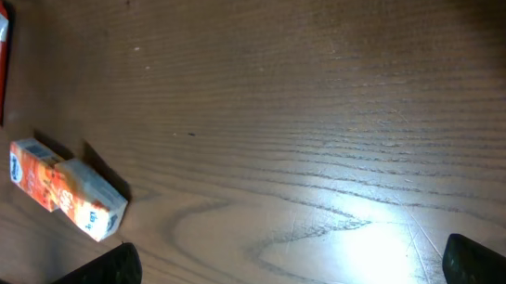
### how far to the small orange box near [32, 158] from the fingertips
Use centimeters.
Something like 34.7 cm.

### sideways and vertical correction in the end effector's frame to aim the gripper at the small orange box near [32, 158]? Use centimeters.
Shift 26.8 cm left and 6.2 cm down.

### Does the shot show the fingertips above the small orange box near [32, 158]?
No.

